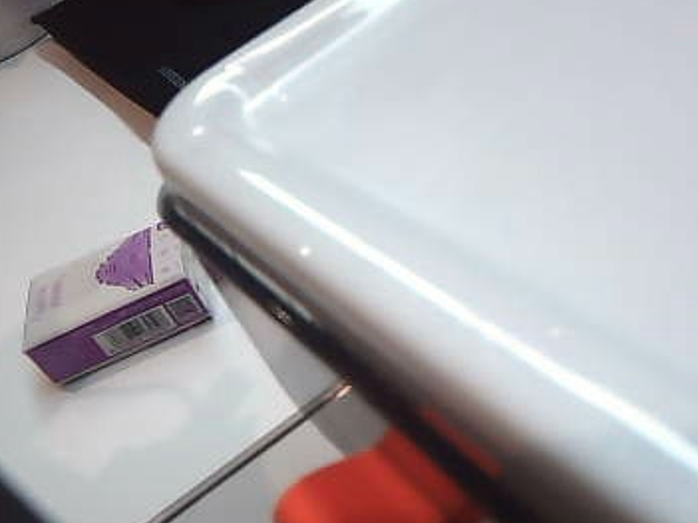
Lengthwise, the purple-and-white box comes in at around 7.6 cm.
